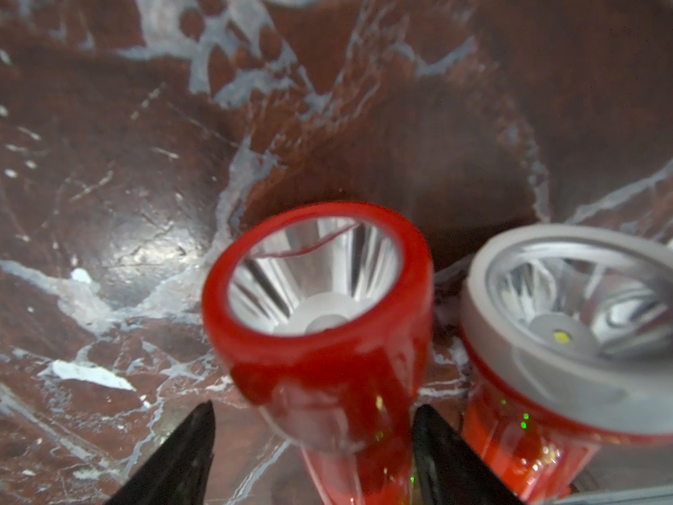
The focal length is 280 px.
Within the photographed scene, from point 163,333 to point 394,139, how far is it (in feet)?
0.298

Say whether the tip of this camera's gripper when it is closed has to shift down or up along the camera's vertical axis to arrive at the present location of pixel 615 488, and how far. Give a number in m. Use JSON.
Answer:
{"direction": "down", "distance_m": 0.091}

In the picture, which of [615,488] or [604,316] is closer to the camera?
[604,316]

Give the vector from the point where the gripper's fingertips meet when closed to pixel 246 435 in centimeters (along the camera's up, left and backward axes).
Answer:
(-2.5, 3.2, -2.9)

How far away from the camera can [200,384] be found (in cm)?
10.4

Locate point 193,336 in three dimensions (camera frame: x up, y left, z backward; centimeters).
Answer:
(-2.7, 4.9, -9.3)

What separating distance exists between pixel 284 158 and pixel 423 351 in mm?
58

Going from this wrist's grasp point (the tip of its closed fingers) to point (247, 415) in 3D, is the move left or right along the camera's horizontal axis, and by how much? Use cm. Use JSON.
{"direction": "left", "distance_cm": 3.0}

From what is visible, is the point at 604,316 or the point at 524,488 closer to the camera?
the point at 604,316

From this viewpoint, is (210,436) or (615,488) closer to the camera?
(210,436)

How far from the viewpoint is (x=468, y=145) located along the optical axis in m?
0.076

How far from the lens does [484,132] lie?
0.075m

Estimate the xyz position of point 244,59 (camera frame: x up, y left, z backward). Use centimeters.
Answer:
(3.8, 2.0, -5.9)

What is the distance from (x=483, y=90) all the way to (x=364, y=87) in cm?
2.8

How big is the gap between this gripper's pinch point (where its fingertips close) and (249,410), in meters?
0.037

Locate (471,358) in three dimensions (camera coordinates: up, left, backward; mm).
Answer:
(-26, -35, -79)

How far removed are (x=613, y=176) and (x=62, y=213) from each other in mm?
150

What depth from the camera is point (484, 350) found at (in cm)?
7.0

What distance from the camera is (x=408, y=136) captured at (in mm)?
73

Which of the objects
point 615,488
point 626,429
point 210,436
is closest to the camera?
point 626,429

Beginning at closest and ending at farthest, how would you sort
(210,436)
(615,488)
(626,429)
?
(626,429), (210,436), (615,488)

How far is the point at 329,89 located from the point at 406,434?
0.307 feet

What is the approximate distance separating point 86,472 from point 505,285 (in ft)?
0.622

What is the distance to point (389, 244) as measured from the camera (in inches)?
2.74

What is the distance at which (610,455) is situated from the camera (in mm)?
176

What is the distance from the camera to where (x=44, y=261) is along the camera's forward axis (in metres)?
0.073

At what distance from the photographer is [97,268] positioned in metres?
0.076
